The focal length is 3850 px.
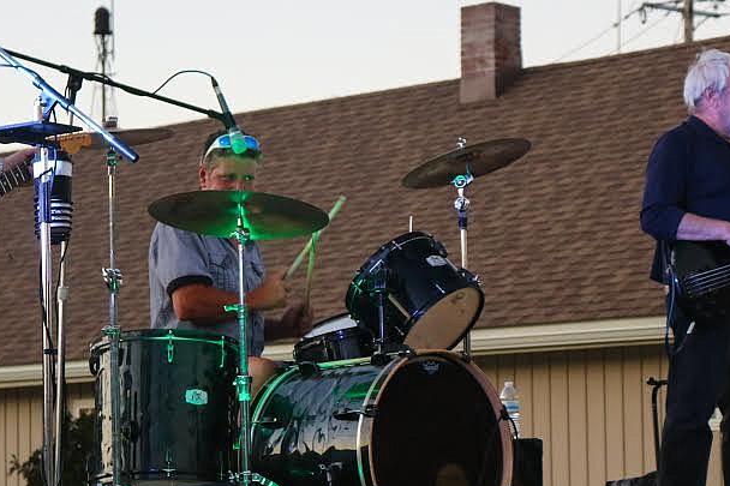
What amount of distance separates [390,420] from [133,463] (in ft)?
3.12

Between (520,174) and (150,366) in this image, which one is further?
(520,174)

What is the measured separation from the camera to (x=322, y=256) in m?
37.8

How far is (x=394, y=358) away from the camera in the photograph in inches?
543

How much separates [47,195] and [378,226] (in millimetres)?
25268

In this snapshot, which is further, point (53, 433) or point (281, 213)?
point (281, 213)

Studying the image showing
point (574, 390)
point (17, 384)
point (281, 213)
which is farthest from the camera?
point (17, 384)

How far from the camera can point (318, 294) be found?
36.2 m

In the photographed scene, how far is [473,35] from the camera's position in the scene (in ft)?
140

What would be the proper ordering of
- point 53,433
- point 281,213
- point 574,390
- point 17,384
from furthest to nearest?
point 17,384 → point 574,390 → point 281,213 → point 53,433

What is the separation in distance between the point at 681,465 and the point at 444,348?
165cm

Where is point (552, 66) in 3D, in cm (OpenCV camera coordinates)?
(206, -193, 4217)

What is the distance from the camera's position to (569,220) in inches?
1389

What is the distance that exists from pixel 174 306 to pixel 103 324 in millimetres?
22784

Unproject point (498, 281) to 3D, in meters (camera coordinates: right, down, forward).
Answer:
(1.20, 0.34, 34.51)

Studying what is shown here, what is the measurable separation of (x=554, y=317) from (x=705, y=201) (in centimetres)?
1796

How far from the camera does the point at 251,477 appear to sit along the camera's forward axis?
1405 cm

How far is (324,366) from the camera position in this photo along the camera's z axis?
1446cm

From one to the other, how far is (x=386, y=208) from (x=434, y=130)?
2912 millimetres

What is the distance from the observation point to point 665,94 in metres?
38.1

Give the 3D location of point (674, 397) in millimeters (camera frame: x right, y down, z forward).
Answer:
(1157, 580, 14400)

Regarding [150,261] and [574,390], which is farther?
[574,390]

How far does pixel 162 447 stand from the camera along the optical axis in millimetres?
13839
